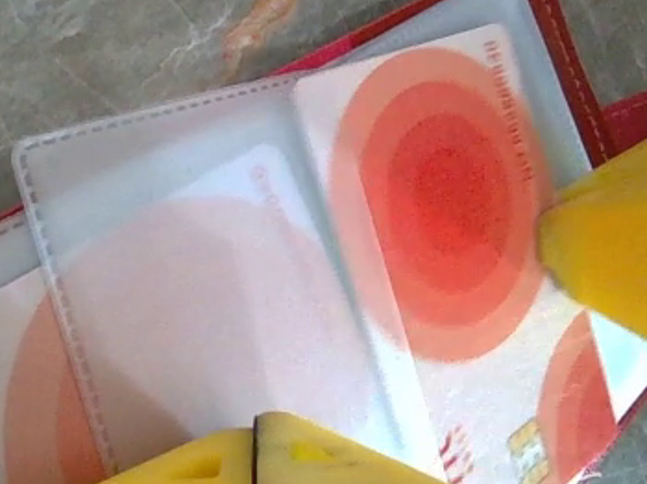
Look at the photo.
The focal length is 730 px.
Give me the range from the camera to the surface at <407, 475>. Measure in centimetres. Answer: Approx. 7.6 cm.
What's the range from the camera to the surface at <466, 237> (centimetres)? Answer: Approx. 12.8 cm.
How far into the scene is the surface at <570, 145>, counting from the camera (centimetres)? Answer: Approx. 15.3 cm.
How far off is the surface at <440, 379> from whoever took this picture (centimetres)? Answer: Approx. 12.2 cm.
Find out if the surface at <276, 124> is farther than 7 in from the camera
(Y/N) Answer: N.
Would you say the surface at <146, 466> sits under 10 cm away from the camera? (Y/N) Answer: Y.
